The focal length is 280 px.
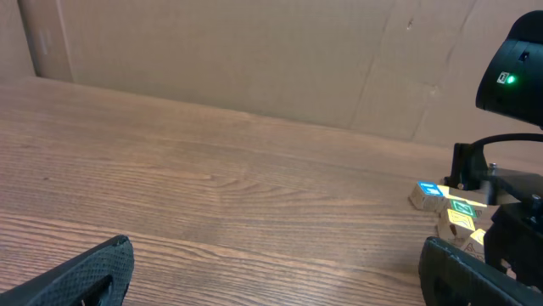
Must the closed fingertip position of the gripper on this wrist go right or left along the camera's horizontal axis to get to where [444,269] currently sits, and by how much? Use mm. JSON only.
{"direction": "right", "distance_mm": 49}

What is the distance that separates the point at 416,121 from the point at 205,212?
19.92 inches

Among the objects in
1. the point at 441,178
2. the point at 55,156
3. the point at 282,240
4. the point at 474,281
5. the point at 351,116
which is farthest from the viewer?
the point at 351,116

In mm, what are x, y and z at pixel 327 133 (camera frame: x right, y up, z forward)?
(117, 43, 591)

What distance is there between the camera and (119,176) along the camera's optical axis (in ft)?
1.201

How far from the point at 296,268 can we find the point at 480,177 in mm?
191

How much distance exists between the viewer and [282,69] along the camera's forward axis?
57.6 centimetres

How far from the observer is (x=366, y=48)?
0.543m

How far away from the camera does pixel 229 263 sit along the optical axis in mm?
280

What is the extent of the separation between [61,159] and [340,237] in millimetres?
388

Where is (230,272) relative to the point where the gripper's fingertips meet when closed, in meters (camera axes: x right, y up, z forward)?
(-0.041, -0.083, 0.175)

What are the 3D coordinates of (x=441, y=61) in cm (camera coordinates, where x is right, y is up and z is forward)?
(33.7, 18.4, 54.4)

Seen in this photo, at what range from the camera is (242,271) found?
27.4cm

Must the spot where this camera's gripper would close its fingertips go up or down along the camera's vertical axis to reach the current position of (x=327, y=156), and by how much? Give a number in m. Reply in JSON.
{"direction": "up", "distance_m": 0.029}

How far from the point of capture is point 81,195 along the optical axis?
32.5 cm

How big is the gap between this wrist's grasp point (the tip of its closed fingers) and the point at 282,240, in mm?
230

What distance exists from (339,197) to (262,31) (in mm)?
357

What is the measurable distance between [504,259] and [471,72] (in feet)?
1.553

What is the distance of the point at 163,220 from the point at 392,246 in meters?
0.275

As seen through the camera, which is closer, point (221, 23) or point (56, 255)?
point (56, 255)

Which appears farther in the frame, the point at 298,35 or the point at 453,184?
the point at 298,35

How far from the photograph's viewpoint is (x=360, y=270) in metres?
0.297

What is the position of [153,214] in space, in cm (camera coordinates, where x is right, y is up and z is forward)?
(-13.8, -7.0, 31.9)

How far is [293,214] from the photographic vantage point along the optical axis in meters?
0.356

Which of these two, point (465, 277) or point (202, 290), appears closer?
point (465, 277)

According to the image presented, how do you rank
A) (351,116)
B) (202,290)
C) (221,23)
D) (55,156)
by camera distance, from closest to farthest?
1. (202,290)
2. (55,156)
3. (221,23)
4. (351,116)

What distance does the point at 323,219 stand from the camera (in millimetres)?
358
